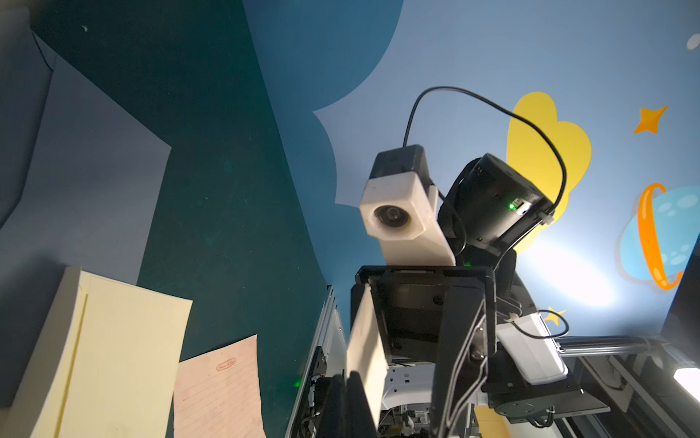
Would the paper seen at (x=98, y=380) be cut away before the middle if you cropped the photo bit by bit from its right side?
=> No.
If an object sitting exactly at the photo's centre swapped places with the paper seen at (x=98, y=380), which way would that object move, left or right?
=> Left.
